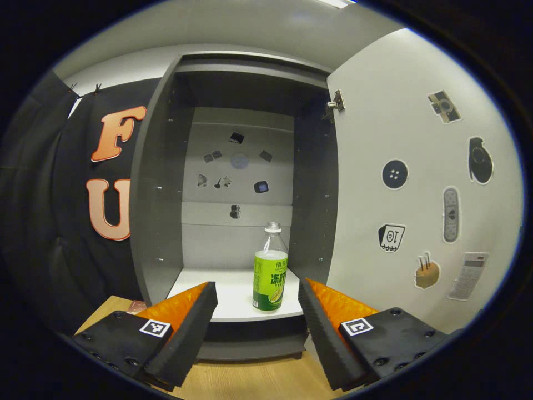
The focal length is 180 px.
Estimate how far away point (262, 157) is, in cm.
56.4
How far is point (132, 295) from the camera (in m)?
0.611
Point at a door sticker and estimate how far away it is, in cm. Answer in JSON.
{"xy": [391, 237], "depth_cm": 18.7}
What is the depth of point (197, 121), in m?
0.516
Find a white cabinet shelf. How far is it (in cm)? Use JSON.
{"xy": [230, 294], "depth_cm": 35.8}
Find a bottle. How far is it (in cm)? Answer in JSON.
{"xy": [269, 275], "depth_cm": 27.9}
